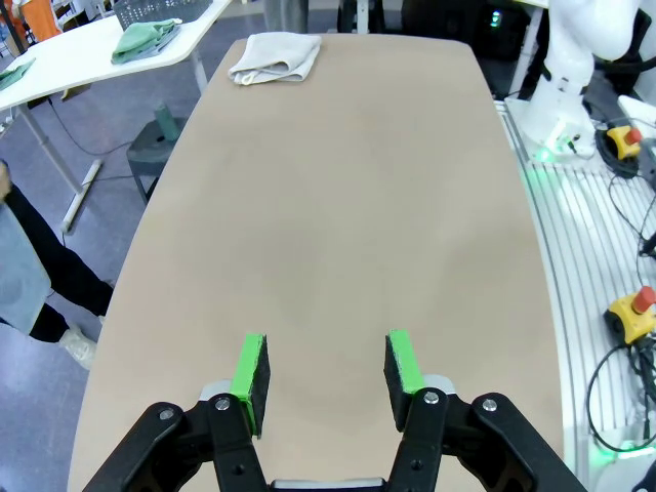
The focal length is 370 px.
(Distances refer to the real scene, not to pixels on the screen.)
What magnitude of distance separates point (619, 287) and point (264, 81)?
0.84m

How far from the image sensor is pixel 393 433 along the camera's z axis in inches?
14.23

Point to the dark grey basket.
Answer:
[153,9]

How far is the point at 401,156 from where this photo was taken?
0.57m

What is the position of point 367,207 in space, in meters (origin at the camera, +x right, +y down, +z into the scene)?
(0.057, -0.064, 0.521)

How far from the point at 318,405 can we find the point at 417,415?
0.32 meters

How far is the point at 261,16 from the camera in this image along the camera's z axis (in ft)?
9.57

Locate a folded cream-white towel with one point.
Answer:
[275, 55]

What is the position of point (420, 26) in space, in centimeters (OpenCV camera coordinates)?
(50.0, -120.5, 168.1)

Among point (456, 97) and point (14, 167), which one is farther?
point (14, 167)

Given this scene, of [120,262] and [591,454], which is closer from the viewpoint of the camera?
[591,454]

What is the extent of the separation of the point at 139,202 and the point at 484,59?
2361 mm

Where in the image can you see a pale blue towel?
[18,272]

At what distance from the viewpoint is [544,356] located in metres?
0.39

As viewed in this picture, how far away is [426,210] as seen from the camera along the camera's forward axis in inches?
20.26

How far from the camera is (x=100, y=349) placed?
424 mm

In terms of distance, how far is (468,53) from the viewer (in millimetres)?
758

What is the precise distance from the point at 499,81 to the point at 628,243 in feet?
6.32

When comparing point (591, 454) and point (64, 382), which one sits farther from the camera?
point (64, 382)

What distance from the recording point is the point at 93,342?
4.278 ft
